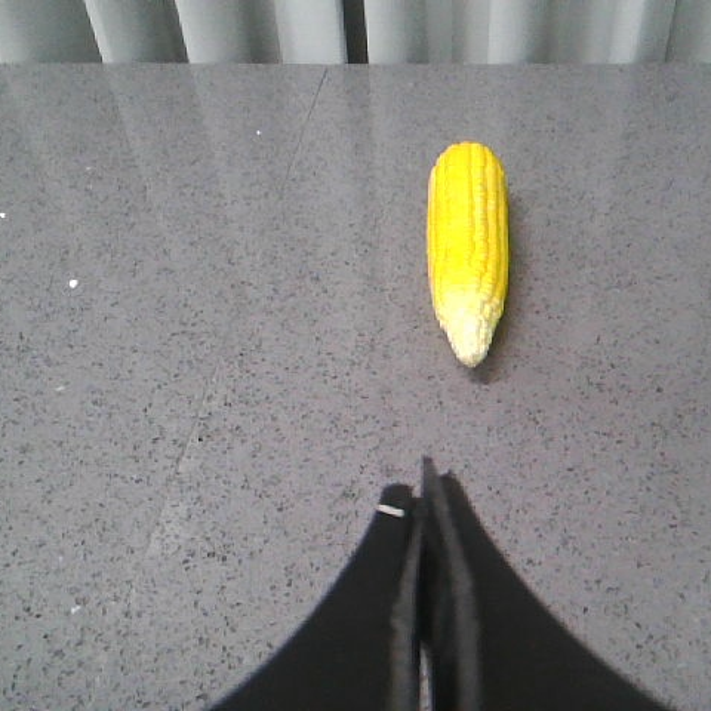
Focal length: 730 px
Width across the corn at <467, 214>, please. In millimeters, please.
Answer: That'd be about 45mm.
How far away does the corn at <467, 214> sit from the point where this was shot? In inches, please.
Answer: Roughly 16.5in.
